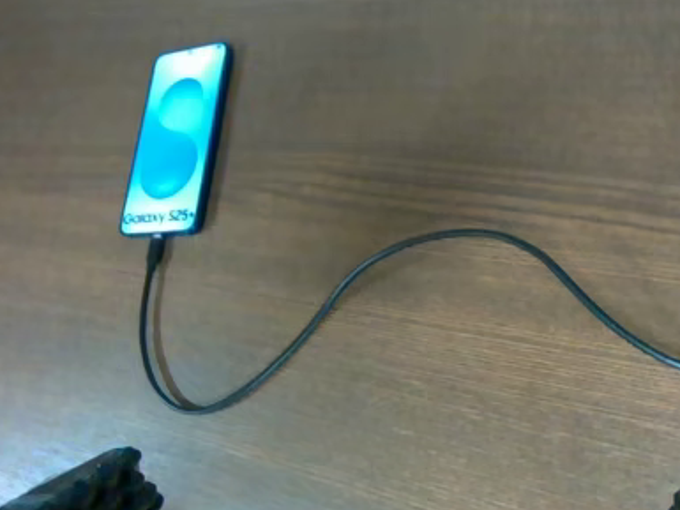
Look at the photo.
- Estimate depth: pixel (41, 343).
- approximately 48.2 centimetres
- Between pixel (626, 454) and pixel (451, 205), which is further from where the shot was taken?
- pixel (451, 205)
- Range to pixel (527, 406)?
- approximately 30.0 centimetres
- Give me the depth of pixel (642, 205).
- approximately 30.1 centimetres
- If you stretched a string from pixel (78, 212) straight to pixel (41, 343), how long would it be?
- approximately 10.8 centimetres
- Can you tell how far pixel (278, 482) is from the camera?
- approximately 35.5 centimetres
